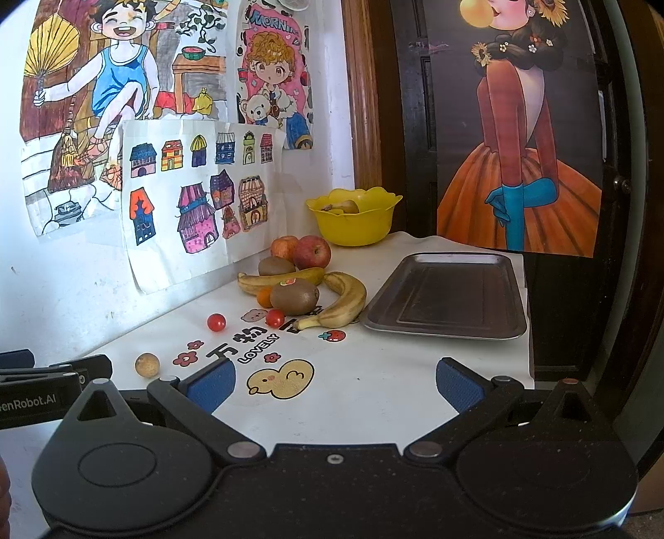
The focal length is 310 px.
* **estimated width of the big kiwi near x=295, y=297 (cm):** 6.6
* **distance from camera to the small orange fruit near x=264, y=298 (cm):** 45.3
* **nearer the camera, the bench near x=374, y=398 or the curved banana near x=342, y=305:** bench
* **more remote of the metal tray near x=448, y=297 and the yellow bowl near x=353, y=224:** yellow bowl
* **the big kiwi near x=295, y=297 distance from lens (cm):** 40.7
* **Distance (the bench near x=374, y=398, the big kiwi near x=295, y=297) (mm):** 185
